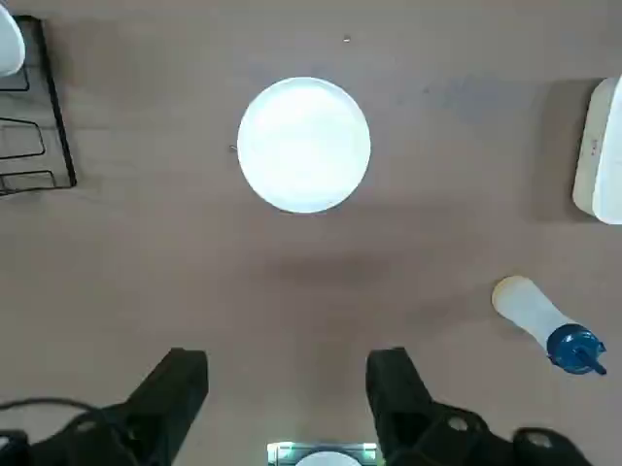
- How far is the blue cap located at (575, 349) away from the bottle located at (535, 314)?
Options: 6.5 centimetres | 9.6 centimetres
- 6.5 centimetres
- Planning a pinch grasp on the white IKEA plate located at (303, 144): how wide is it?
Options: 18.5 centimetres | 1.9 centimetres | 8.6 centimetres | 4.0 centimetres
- 18.5 centimetres
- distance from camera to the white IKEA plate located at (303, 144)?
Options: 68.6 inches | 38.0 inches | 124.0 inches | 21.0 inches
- 21.0 inches
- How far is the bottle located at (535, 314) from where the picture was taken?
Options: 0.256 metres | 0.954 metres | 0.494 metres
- 0.494 metres
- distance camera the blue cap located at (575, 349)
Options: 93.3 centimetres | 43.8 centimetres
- 43.8 centimetres
